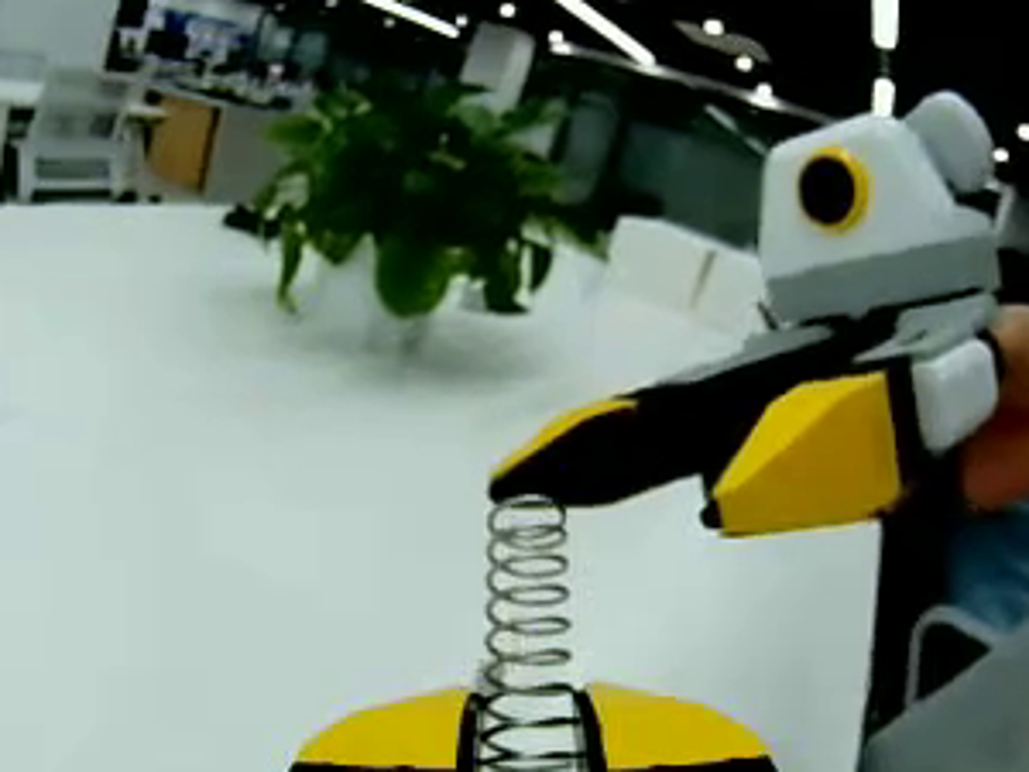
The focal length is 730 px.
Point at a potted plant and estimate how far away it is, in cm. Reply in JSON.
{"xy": [409, 183], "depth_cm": 65.1}
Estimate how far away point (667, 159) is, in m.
5.679
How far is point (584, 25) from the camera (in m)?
5.893
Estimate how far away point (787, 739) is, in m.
0.359
